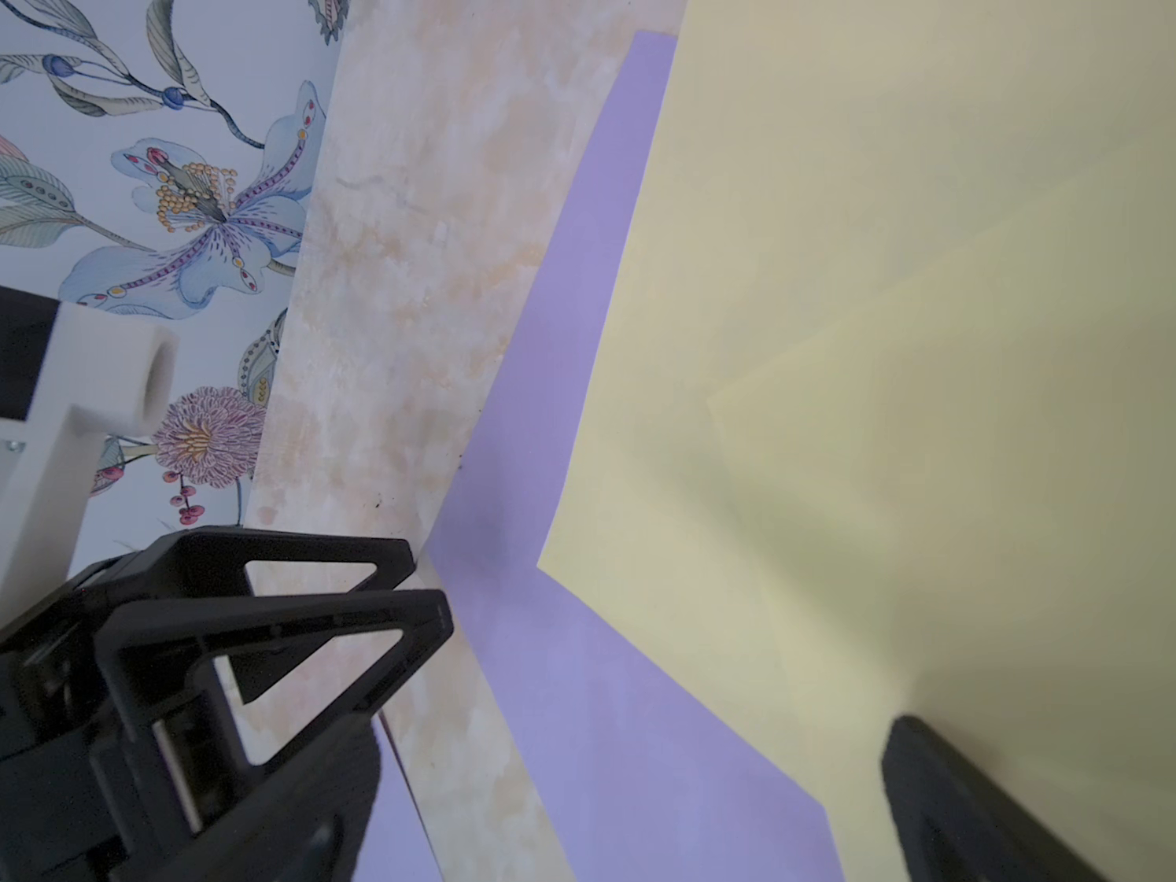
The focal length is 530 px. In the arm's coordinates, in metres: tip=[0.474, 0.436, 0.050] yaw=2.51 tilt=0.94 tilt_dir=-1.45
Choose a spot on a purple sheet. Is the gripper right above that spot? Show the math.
Purple sheet: at (698, 840)
Going straight down, the gripper lands at: (737, 716)
Offset right in the picture ≈ -0.012 m
Offset up in the picture ≈ -0.029 m
Picture right, in the arm's axes = (cos(yaw), sin(yaw)) = (cos(2.51), sin(2.51)) = (-0.807, 0.590)
Picture up, in the arm's axes = (-sin(yaw), cos(yaw)) = (-0.590, -0.807)
Move = offset right × picture right + offset up × picture up = -0.012 × (-0.807, 0.590) + (-0.029) × (-0.590, -0.807) = (0.027, 0.016) m
Target = tip + move = (0.474, 0.436) + (0.027, 0.016) = (0.501, 0.452) m
Distance to move = √(0.027² + 0.016²) = 0.031 m
Lined up (within 0.02 m)? 0.031 ≥ 0.02, so no
